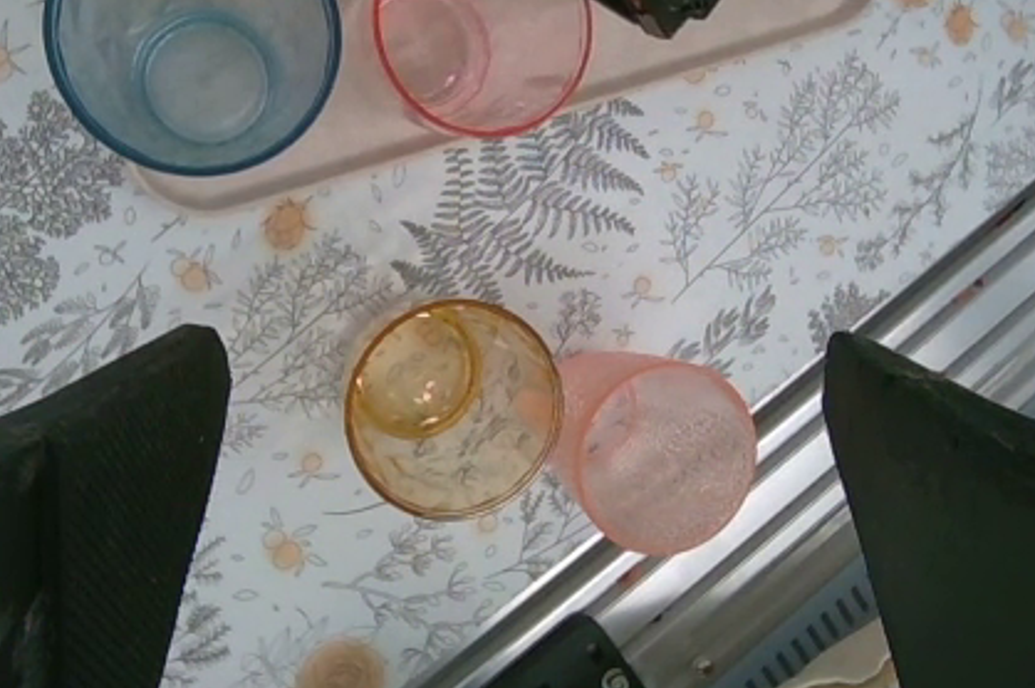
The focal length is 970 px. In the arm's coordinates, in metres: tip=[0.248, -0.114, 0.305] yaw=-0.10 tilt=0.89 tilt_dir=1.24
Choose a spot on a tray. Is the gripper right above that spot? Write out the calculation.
Tray: pixel (365, 127)
Going straight down, the gripper lands at: (343, 263)
Error right in the image ≈ 0.009 m
Error up in the image ≈ 0.061 m
Image right, in the arm's axes = (cos(yaw), sin(yaw)) = (cos(-0.10), sin(-0.10)) = (0.995, -0.100)
Image up, in the arm's axes = (-sin(yaw), cos(yaw)) = (0.100, 0.995)
Move = error right * image right + error up * image up = 0.009 * (0.995, -0.100) + 0.061 * (0.100, 0.995) = (0.015, 0.060) m
Goal = tip + move = (0.248, -0.114) + (0.015, 0.060) = (0.263, -0.054) m
Length of the move = sqrt(0.015^2 + 0.060^2) = 0.062 m
Lined up (within 0.02 m)? 0.062 >= 0.02, so no
